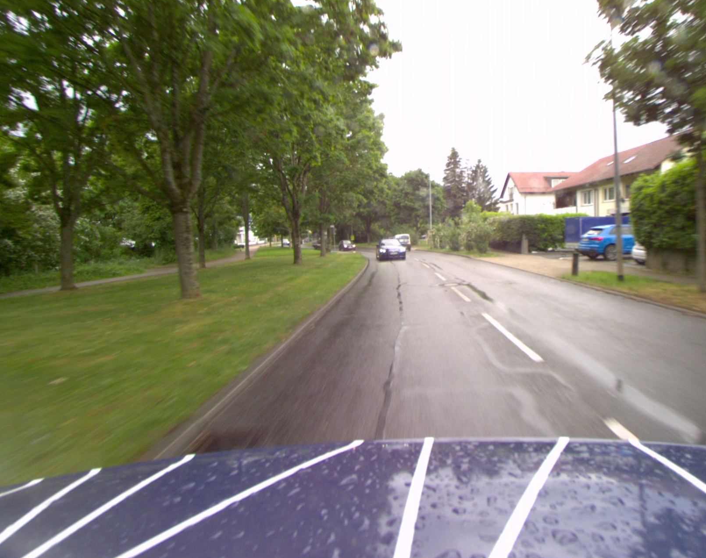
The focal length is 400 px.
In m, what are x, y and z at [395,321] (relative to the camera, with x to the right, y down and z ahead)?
(0.93, 0.82, 7.95)

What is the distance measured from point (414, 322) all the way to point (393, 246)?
20390mm

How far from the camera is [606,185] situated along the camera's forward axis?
3036cm

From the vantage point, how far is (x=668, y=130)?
6.25 metres

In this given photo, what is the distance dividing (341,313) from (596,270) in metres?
9.92

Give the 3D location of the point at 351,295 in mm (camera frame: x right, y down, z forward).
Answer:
(94, 467, 12013)

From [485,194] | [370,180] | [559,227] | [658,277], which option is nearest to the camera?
[658,277]

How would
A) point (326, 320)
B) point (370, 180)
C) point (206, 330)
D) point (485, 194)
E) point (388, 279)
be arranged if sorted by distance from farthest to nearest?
point (485, 194) > point (370, 180) > point (388, 279) > point (326, 320) > point (206, 330)

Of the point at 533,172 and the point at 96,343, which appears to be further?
the point at 533,172

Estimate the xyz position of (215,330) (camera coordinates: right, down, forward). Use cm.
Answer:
(-227, 86, 778)

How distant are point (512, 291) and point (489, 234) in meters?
16.9

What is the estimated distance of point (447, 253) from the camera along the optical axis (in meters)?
32.0

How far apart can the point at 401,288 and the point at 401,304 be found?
2.95 meters

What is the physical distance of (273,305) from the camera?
33.9 ft

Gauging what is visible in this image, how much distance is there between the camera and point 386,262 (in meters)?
26.5

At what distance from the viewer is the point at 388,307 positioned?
9.53 metres

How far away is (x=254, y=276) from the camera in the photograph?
16955 mm

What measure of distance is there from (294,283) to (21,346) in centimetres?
775

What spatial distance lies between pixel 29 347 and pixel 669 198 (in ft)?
47.9

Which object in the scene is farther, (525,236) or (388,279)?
(525,236)

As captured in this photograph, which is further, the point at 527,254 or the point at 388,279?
the point at 527,254

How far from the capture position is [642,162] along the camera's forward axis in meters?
25.5

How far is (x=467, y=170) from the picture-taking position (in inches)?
2557
